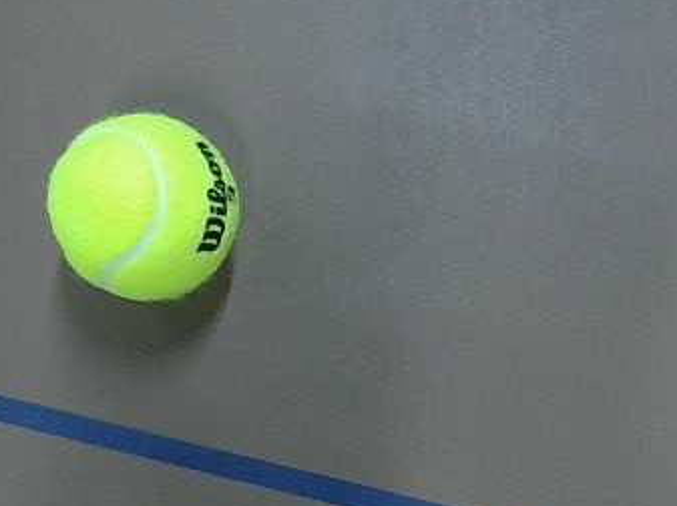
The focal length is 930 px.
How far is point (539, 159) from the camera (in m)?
0.387
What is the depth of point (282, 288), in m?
0.377
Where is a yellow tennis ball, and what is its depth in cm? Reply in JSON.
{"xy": [141, 199], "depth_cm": 31.7}
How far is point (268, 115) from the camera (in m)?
0.388
